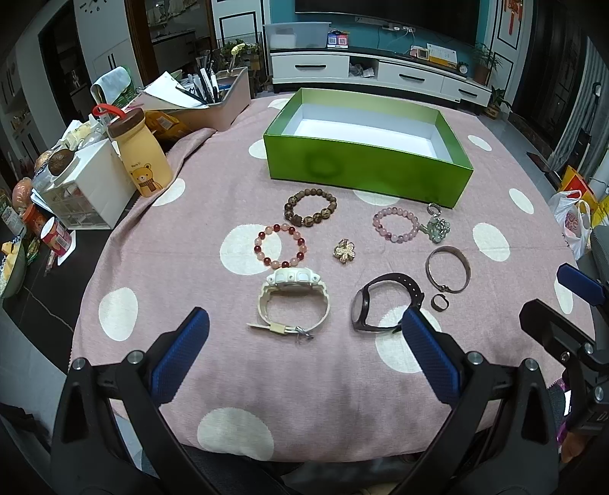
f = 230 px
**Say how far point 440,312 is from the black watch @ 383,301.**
66 mm

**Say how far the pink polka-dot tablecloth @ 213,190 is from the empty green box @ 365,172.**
214 mm

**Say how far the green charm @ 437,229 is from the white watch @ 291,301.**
200 mm

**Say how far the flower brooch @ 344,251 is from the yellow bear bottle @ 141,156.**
317 mm

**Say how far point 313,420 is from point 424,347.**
137 mm

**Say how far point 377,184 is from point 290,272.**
176 mm

